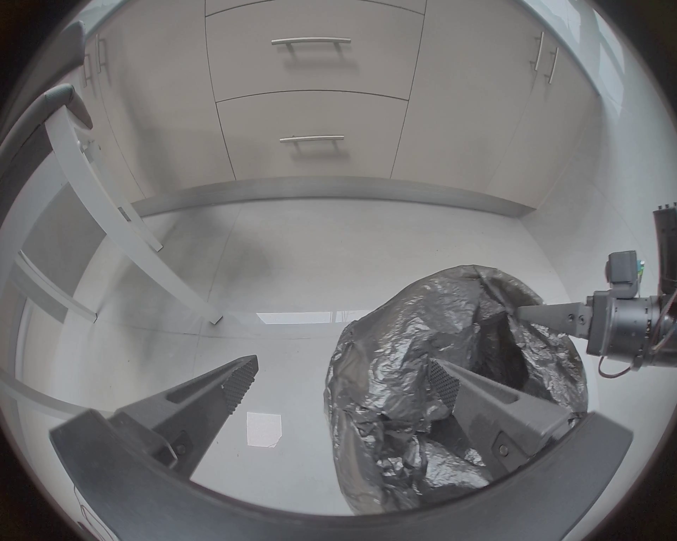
pixel [441, 150] depth estimate:
432 mm
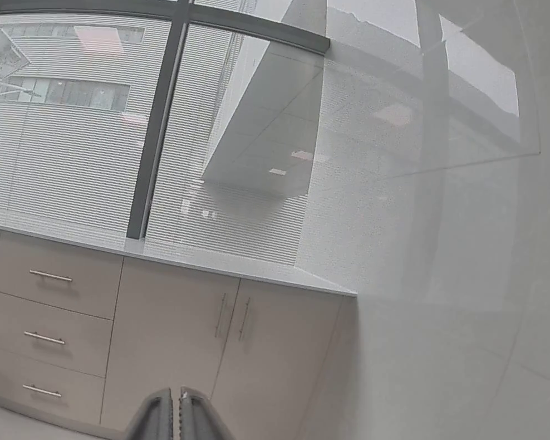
pixel [272, 101] depth estimate:
1521 mm
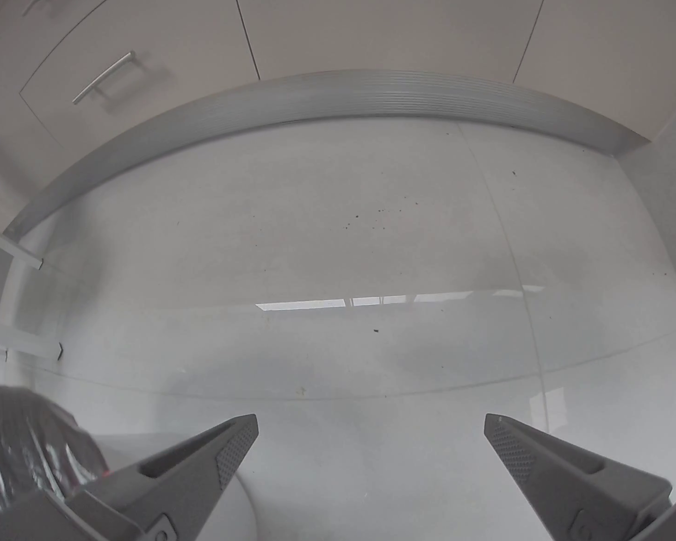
pixel [475, 413] depth estimate:
188 mm
